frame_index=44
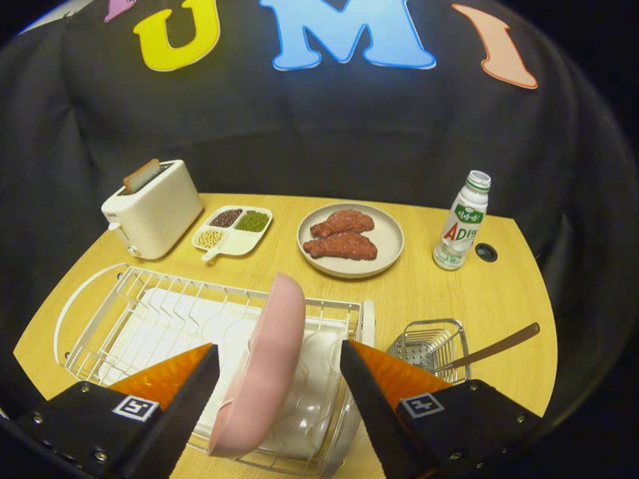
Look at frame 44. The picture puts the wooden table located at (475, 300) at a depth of 35.4 cm.
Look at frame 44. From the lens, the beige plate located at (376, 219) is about 52.1 cm away.
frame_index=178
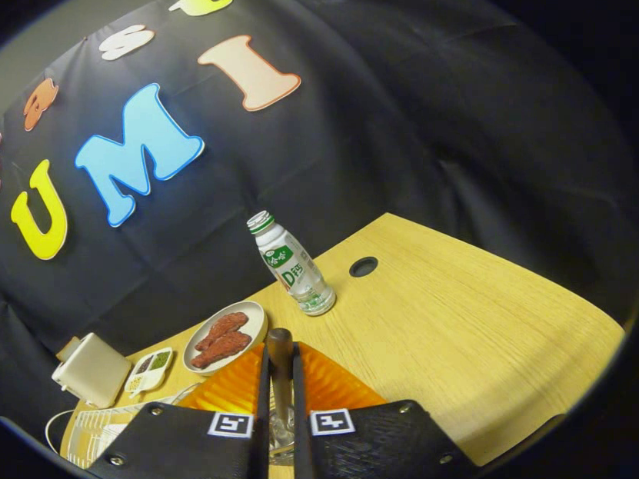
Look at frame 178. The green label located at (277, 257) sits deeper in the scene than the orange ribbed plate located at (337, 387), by 24.4 cm.
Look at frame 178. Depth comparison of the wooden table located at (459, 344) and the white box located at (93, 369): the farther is the white box.
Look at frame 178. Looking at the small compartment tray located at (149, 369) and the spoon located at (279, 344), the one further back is the small compartment tray.
